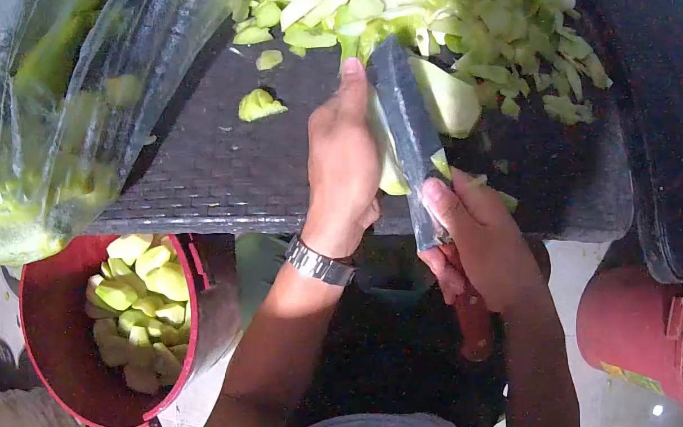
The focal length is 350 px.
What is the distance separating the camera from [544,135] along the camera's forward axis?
0.345 m

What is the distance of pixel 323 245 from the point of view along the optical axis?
0.262m

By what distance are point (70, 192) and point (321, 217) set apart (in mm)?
218

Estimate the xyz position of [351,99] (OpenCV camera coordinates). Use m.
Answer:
(0.008, -0.084, 0.246)

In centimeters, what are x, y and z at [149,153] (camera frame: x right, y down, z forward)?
(-20.8, -7.2, 33.9)

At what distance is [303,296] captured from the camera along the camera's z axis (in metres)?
0.280

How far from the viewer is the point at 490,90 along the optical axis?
347mm

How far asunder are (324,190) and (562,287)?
3.734 feet

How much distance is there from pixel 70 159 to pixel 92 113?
1.70 inches

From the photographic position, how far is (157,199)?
331 millimetres

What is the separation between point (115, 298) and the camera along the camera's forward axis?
650mm

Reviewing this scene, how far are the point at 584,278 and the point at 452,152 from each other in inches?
41.95

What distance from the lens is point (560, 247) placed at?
105.5cm

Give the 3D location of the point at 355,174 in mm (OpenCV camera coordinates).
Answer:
(10, -28, 244)

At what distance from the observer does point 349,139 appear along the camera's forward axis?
24.1 cm

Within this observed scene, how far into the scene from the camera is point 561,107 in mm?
351

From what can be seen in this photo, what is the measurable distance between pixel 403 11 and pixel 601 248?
3.947 feet

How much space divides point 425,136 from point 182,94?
266 mm
